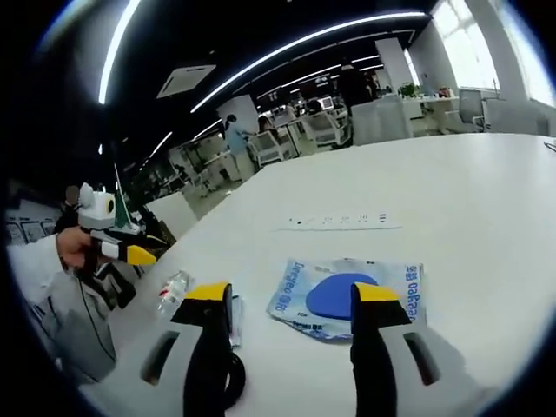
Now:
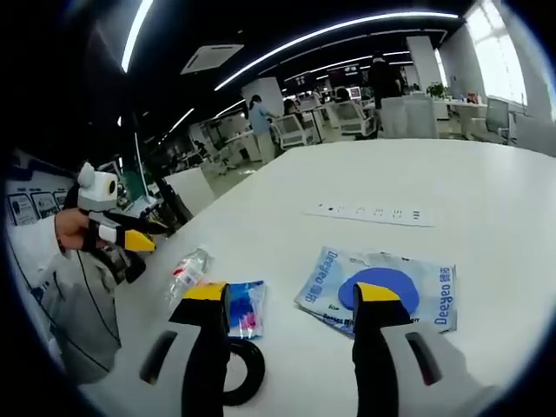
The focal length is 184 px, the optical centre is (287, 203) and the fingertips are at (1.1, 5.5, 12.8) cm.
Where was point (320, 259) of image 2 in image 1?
[287, 270]
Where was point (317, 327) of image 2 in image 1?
[288, 333]
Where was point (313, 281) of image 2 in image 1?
[281, 291]
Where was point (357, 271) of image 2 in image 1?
[323, 278]
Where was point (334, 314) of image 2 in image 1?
[303, 321]
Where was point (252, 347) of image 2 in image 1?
[233, 357]
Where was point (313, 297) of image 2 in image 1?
[283, 306]
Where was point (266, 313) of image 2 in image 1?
[243, 324]
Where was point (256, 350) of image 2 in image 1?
[237, 359]
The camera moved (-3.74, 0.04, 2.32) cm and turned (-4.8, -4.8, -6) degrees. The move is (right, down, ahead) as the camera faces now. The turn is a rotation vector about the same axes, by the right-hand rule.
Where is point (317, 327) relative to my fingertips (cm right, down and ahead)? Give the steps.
Same point in image 1: (288, 333)
Lens distortion: too large to triangulate
Depth ~ 19.8 cm
Right of the camera ~ 3.9 cm
Down from the camera ~ 16.2 cm
From the fingertips = (right, down, depth) - fingertips = (3.9, 16.2, 19.8) - (1.1, 5.5, 12.8) = (2.8, 10.7, 7.0) cm
Between the fingers? no
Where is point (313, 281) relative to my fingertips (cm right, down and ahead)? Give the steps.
Same point in image 1: (281, 291)
Lens distortion: too large to triangulate
Depth ~ 24.5 cm
Right of the camera ~ 3.6 cm
Down from the camera ~ 11.2 cm
From the fingertips = (right, down, depth) - fingertips = (3.6, 11.2, 24.5) - (1.1, 5.5, 12.8) = (2.5, 5.7, 11.7) cm
Between the fingers? no
